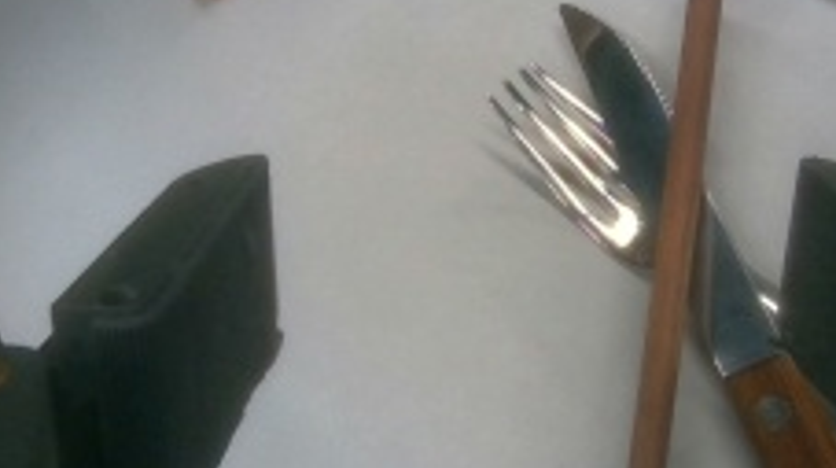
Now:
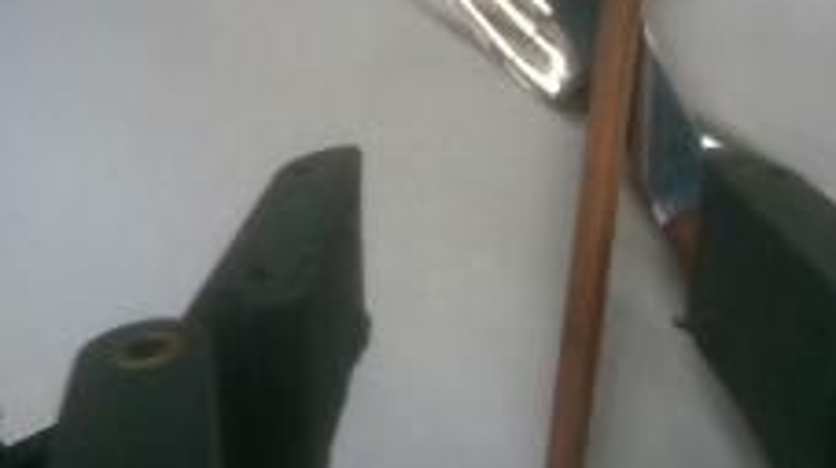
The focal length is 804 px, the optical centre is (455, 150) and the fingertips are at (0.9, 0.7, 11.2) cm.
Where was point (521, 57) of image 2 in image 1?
[591, 212]
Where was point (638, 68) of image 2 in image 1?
[701, 226]
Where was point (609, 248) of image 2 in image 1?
[675, 377]
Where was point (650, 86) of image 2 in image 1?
[711, 245]
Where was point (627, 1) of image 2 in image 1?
[692, 162]
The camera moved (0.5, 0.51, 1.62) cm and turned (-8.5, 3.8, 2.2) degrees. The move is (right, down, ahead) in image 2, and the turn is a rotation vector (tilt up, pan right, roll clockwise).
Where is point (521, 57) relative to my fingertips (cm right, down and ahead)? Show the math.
Match in image 1: (591, 212)
Lens distortion: small
Corrected for the turn = (591, 212) rotated by (8.5, -3.8, -2.2) degrees = (537, 88)
Shift in y = 88 − 57 = 31 px
Pixels from centre = 88 − 150 = -62 px
Depth = (focal length × move down − pixels from centre × move ahead) / shift = (804 × 0.51 − (-62) × 1.62) / 31 = (410.04 − (-100.44)) / 31 = 510.48 / 31 = 16.5 cm
Right of the camera = (x − centre x) × depth / focal length = (521 − 455) × 16.5 / 804 = 1.4 cm
Down from the camera = (y − centre y) × depth / focal length = (57 − 150) × 16.5 / 804 = -1.9 cm
From the fingertips = (right, down, depth) − fingertips = (1.4, -1.9, 16.5) − (0.9, 0.7, 11.2) = (0.5, -2.6, 5.3) cm
Would the fingertips close on that exact spot? no
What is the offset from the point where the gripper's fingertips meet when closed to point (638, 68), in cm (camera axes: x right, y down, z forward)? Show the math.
Match in image 1: (701, 226)
Lens distortion: small
Corrected for the turn = (701, 226) rotated by (8.5, -3.8, -2.2) degrees = (644, 98)
Shift in y = 98 − 68 = 30 px
Pixels from centre = 98 − 150 = -52 px
Depth = (focal length × move down − pixels from centre × move ahead) / shift = (804 × 0.51 − (-52) × 1.62) / 30 = (410.04 − (-84.24)) / 30 = 494.28 / 30 = 16.5 cm
Right of the camera = (x − centre x) × depth / focal length = (638 − 455) × 16.5 / 804 = 3.8 cm
Down from the camera = (y − centre y) × depth / focal length = (68 − 150) × 16.5 / 804 = -1.7 cm
From the fingertips = (right, down, depth) − fingertips = (3.8, -1.7, 16.5) − (0.9, 0.7, 11.2) = (2.9, -2.4, 5.3) cm
Would the fingertips close on that exact spot? no
